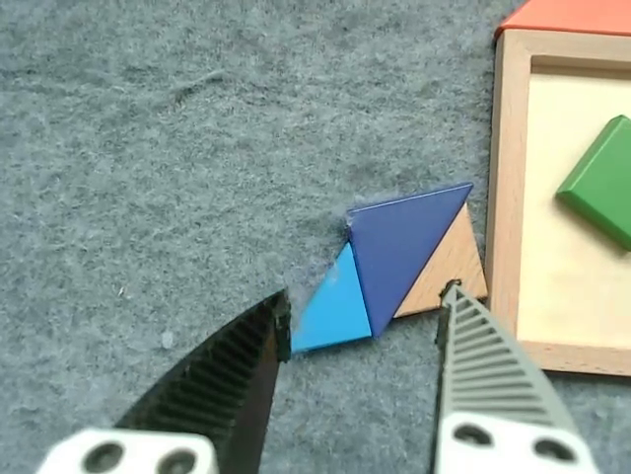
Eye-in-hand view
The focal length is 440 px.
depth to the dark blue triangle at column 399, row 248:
158 mm.
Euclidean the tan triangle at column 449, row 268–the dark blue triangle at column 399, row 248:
19 mm.
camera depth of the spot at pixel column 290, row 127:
171 mm.
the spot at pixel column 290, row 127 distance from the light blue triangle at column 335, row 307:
70 mm.
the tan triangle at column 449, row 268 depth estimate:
158 mm.
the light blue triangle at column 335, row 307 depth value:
158 mm.
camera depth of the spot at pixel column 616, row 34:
161 mm.
